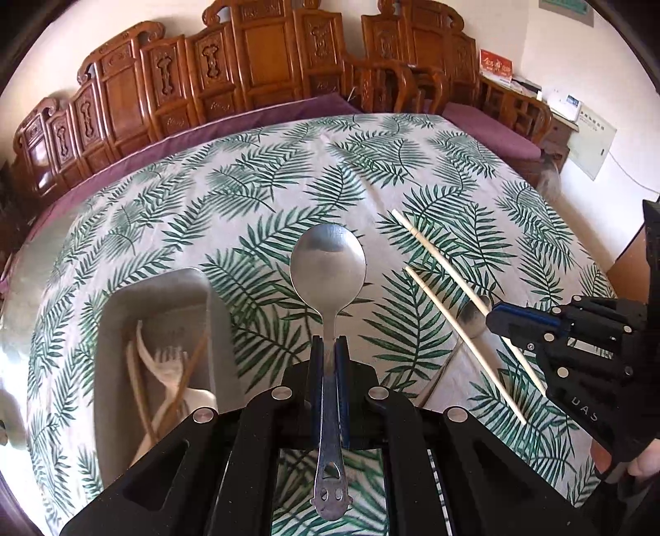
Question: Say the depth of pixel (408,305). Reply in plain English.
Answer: Around 8.8 inches.

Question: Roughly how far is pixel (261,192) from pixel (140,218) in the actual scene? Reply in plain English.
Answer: Close to 8.3 inches.

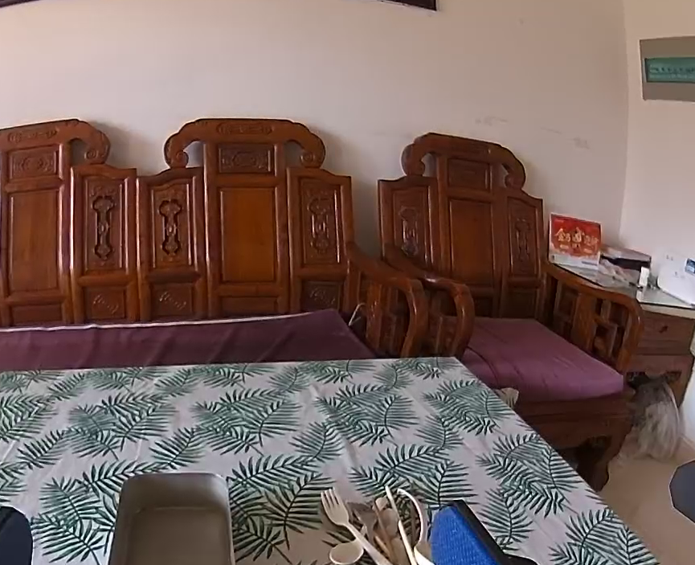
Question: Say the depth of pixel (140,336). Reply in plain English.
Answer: Around 51.6 inches.

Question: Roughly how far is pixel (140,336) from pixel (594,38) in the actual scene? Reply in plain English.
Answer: Close to 89.8 inches.

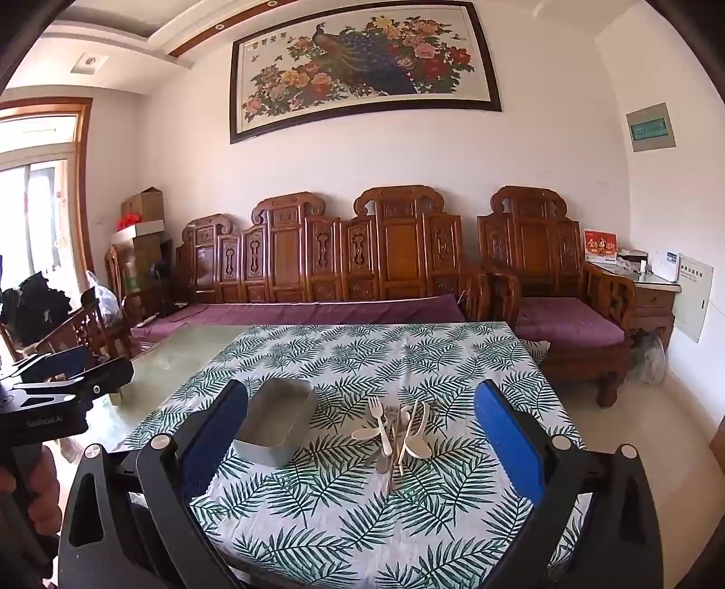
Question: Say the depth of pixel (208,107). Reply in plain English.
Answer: Around 60.1 inches.

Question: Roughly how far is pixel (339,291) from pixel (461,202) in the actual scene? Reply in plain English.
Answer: Close to 35.4 inches.

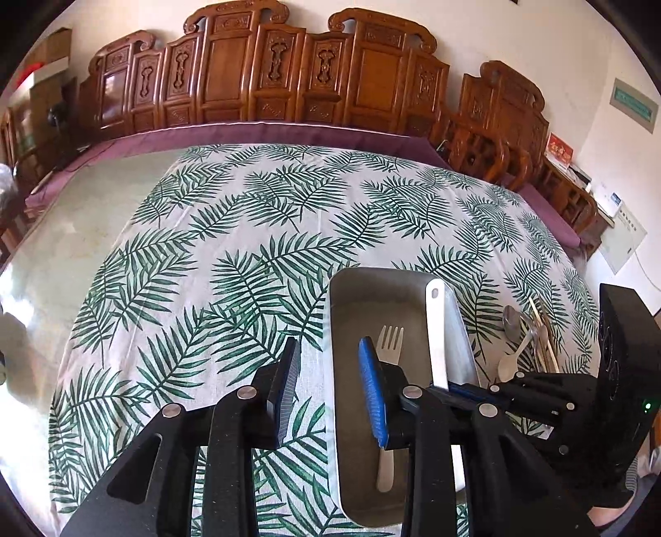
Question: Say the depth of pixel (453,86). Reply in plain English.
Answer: Around 35.5 inches.

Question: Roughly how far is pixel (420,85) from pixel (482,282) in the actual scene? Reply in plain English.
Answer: Close to 43.9 inches.

